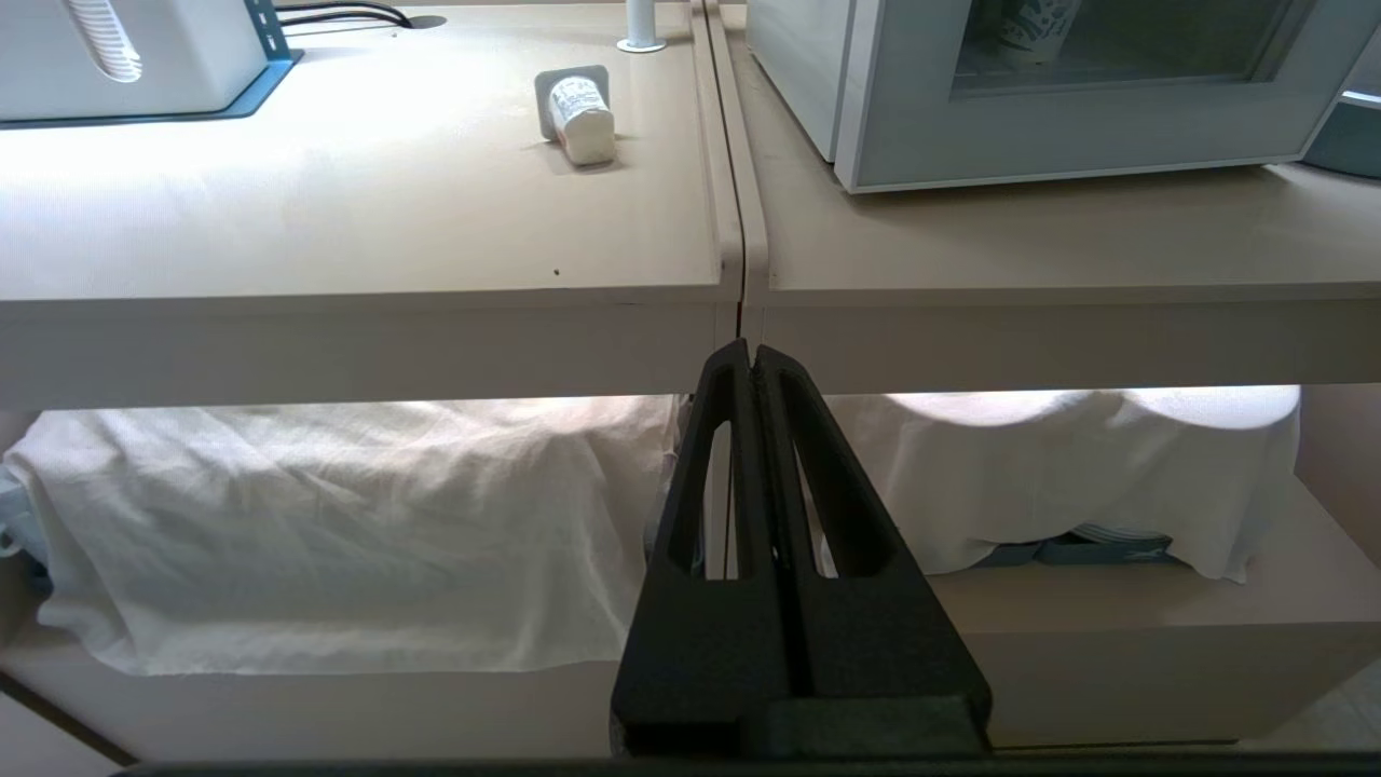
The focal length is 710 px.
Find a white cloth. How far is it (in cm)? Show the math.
Pixel: (405, 535)
Edges: (50, 546), (642, 532)
Apparent span = √((642 − 50)² + (546 − 532)²) = 592 px
Physical span ≈ 65.8 cm
Depth = focal length × physical span ÷ apparent span = 710 × 65.8 ÷ 592 = 78.9 cm
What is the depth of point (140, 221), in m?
0.514
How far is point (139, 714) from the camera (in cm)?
88.6
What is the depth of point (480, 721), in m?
0.923
